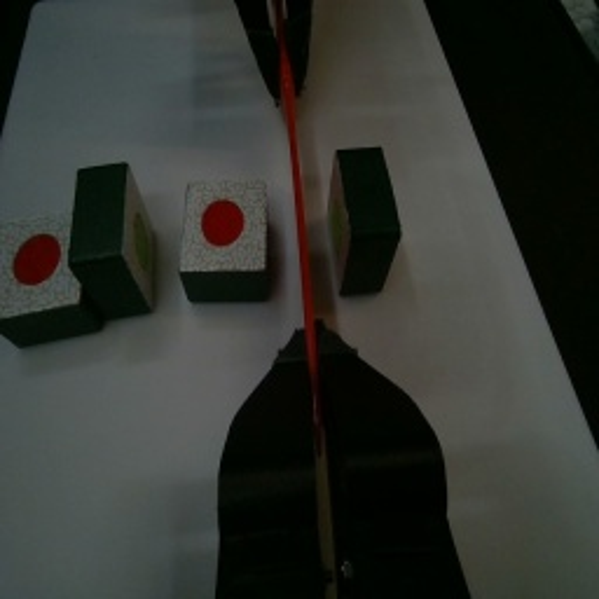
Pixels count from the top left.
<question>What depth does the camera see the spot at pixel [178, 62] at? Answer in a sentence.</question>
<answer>It's 21.0cm away.</answer>
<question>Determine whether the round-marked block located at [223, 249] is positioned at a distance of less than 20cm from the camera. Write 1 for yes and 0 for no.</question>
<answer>1</answer>
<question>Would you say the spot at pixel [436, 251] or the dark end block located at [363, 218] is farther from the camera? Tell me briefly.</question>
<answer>Farther: the spot at pixel [436, 251]</answer>
